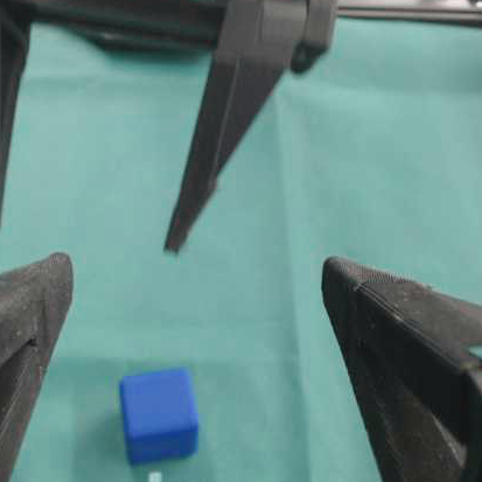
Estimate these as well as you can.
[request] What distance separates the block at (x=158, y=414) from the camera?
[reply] 39cm.
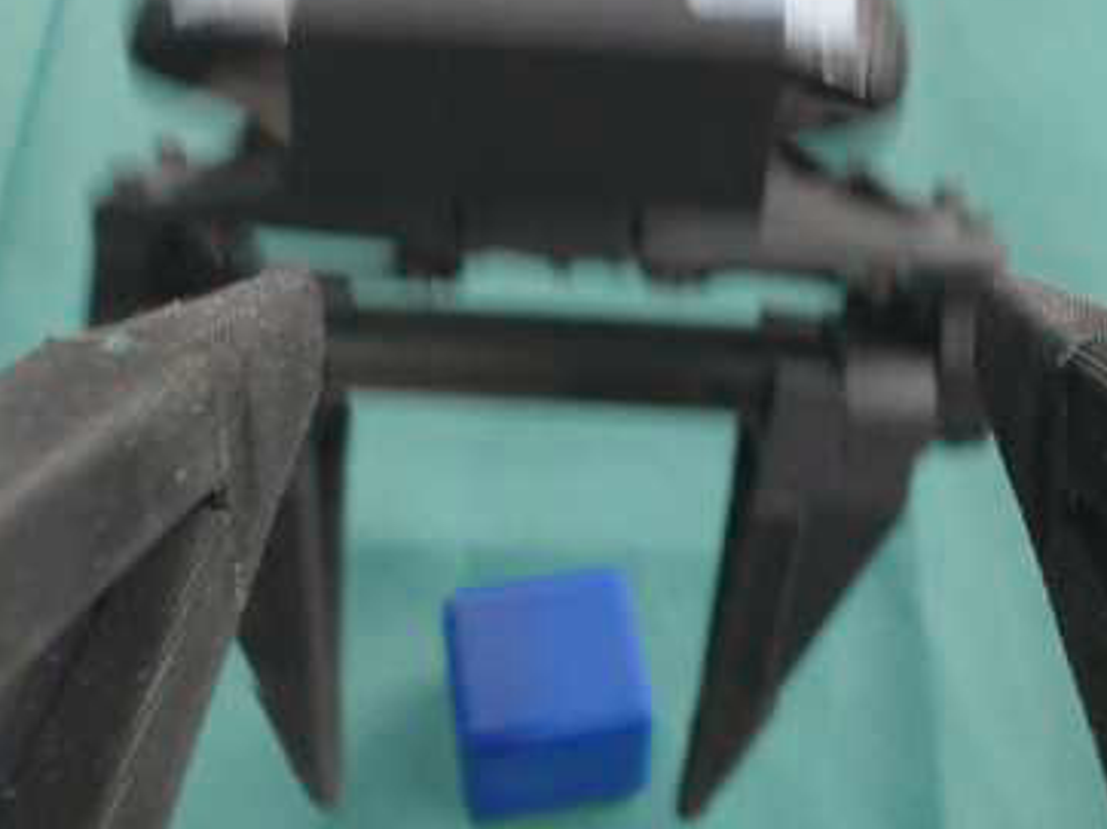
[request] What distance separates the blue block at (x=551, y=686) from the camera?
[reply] 39cm.
